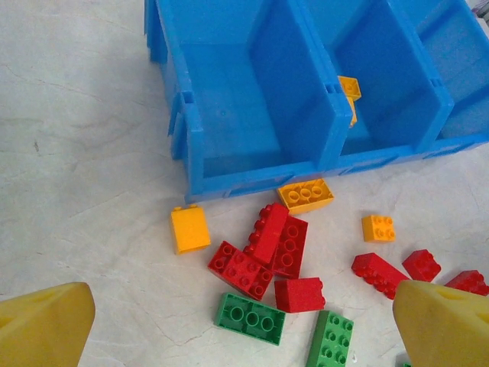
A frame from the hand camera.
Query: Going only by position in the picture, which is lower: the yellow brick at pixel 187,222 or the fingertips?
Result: The fingertips are lower in the picture.
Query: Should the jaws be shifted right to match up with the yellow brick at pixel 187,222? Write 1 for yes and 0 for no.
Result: 0
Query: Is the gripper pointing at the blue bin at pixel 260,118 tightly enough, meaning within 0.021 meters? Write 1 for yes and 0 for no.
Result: 0
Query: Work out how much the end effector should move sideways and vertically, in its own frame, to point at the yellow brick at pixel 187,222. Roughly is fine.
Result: It's 0.05 meters to the left and 0.09 meters down in the gripper's frame.
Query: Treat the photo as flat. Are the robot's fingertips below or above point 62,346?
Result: In the photo, the robot's fingertips are above point 62,346.
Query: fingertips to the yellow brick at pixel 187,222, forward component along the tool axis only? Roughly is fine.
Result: Still 0.18 meters.
